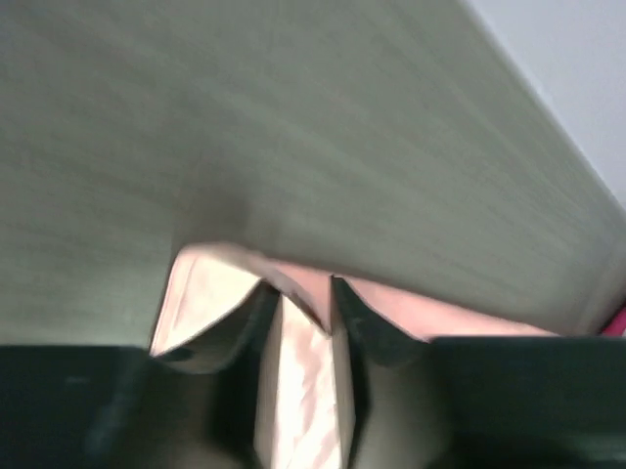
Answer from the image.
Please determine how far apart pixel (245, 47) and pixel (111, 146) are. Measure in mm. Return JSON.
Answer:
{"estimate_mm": 66}
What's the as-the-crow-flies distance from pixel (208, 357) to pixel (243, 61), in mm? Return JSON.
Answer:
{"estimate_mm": 127}
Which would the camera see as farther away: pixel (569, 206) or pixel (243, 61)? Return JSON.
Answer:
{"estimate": "pixel (569, 206)"}
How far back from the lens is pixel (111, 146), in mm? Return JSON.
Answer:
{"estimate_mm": 139}
